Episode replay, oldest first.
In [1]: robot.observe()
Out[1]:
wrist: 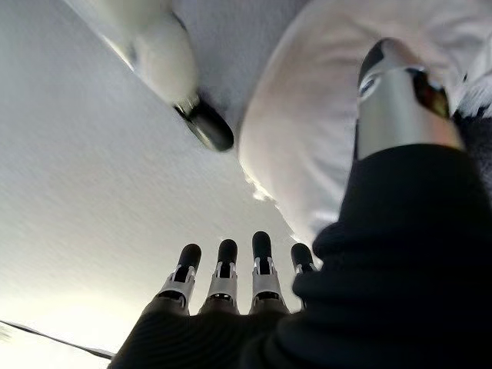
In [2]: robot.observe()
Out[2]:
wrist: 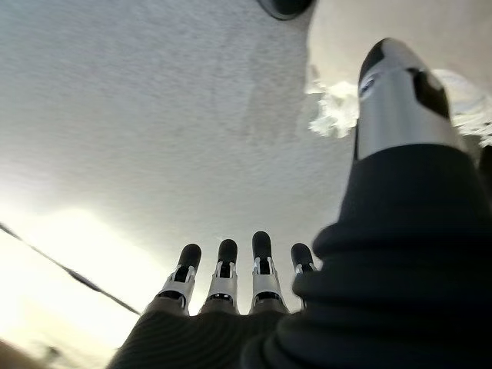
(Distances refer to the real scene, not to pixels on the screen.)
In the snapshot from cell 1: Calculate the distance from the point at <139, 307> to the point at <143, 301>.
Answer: 1.9 cm.
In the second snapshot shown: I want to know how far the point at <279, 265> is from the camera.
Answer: 38.2 cm.
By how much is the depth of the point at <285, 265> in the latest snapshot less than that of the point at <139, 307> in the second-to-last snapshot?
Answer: 17.6 cm.
